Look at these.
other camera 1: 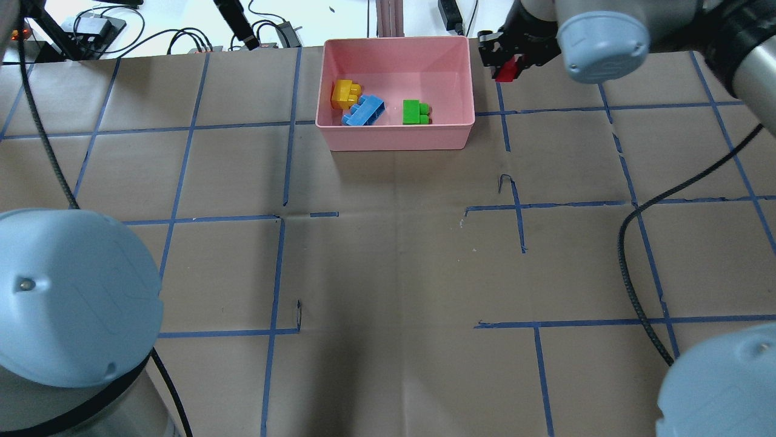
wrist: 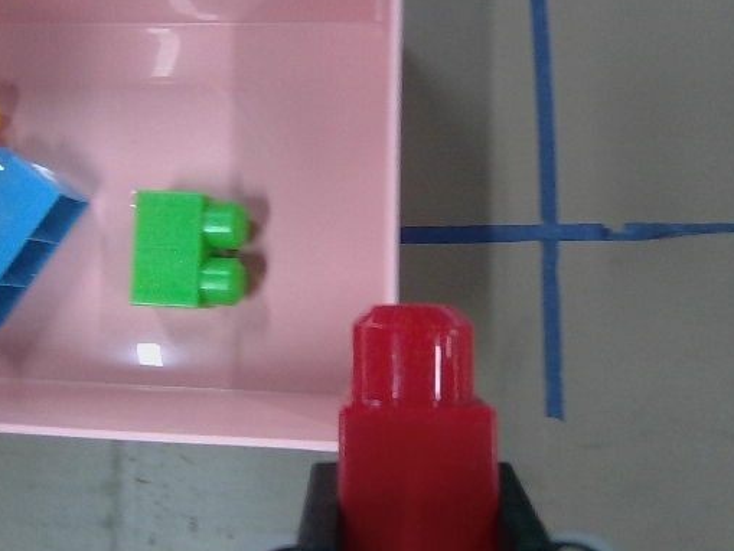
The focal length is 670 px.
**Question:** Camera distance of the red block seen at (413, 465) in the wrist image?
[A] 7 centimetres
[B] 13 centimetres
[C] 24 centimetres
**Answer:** [B]

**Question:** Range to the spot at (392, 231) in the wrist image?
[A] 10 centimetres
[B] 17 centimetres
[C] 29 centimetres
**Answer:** [C]

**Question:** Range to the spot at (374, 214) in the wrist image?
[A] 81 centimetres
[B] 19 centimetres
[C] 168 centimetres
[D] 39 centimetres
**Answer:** [D]

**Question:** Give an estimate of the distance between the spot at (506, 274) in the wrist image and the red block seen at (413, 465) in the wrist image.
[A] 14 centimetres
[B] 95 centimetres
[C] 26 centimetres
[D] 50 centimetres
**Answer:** [C]

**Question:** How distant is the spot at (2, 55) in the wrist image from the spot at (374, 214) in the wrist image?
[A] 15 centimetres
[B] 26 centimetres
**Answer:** [B]

